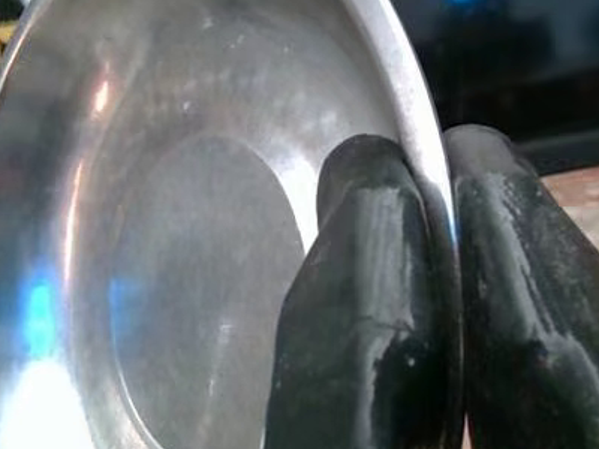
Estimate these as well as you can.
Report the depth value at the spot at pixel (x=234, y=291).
Approximately 15.3 cm.

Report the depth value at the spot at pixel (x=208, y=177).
Approximately 16.2 cm.

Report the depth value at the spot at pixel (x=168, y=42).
Approximately 16.7 cm.

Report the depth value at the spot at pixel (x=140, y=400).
Approximately 18.4 cm.

